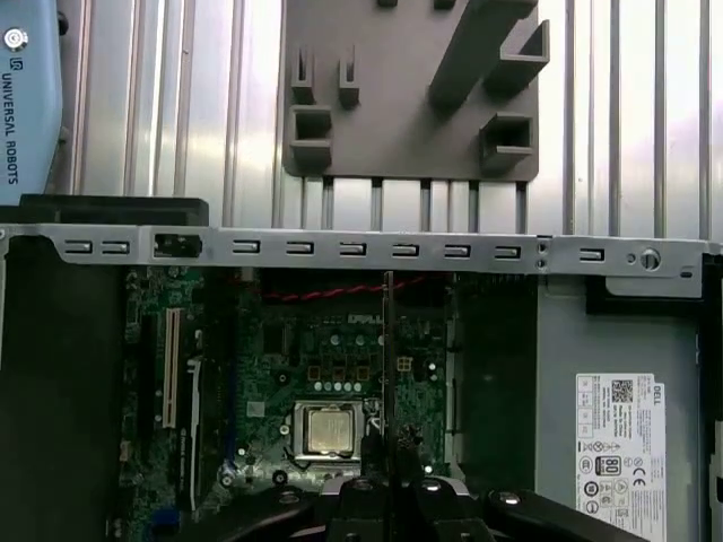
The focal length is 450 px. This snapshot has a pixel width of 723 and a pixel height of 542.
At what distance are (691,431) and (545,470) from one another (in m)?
0.07

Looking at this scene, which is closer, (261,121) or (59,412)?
(59,412)

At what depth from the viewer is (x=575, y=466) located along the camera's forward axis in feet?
0.67

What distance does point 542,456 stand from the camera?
0.20m

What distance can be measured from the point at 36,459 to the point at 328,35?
353mm

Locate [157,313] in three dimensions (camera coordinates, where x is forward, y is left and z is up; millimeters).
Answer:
(335, 152, -27)

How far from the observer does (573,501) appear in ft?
0.66

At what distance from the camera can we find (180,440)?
266mm

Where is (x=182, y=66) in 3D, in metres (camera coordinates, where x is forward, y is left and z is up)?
(0.358, 0.143, 0.171)

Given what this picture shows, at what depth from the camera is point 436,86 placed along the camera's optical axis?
34.0 cm

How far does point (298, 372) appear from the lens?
0.34 m

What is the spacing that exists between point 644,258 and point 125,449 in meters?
0.35

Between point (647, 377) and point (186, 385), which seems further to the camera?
point (186, 385)

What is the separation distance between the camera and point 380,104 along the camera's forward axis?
358mm

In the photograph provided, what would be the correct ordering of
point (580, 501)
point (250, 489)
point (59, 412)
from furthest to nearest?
point (250, 489), point (59, 412), point (580, 501)

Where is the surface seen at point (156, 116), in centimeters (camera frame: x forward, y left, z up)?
(35.6, 16.3, 12.8)

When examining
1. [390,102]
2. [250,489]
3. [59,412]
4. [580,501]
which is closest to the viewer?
[580,501]

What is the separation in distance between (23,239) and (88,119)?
0.657 ft

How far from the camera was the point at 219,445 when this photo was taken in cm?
30.3

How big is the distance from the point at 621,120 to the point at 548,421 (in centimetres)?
29.2

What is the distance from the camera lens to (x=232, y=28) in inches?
14.21

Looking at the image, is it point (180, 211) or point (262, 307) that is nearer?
point (180, 211)

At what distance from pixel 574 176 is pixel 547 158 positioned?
1.07 inches
